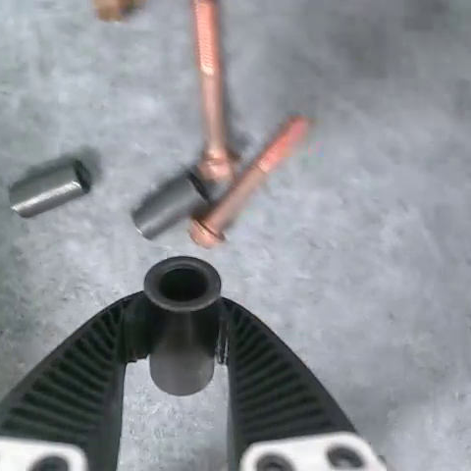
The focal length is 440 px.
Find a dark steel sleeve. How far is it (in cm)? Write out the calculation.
Position in the image: (46, 188)
Edges: (9, 203), (89, 171)
Size in pixels = sqrt((89 - 9)^2 + (203 - 171)^2) = 86 px
Actual size ≈ 3.9 cm
Depth = focal length * actual size / size in pixels = 440 * 3.9 / 86 = 20.0 cm
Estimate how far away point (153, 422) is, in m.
0.271
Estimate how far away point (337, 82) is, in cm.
19.7
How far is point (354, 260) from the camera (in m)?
0.228
